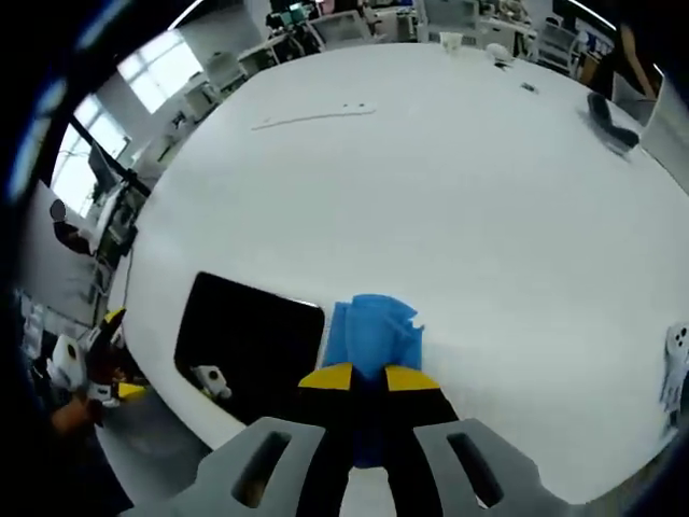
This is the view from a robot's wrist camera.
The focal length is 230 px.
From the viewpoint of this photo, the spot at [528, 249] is 7.7 inches away.
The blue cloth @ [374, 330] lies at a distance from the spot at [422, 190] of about 7.8 inches.
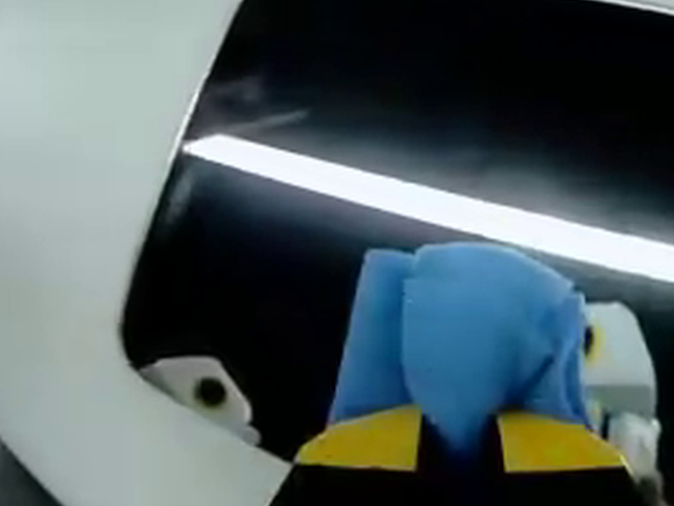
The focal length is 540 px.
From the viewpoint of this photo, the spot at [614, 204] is 4.9 inches away.
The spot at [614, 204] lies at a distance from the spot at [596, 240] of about 0.4 inches.
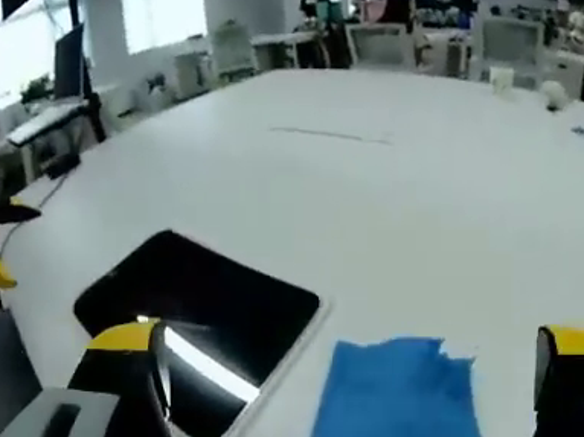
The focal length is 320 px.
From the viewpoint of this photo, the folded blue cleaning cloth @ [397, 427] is 5.9 inches away.
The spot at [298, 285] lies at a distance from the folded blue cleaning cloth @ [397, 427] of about 6.1 inches.
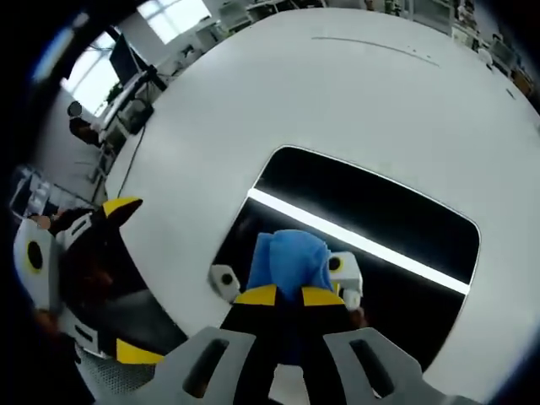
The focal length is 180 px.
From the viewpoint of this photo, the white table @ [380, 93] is 6.7 inches away.
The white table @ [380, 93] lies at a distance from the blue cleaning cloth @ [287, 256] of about 9.0 inches.
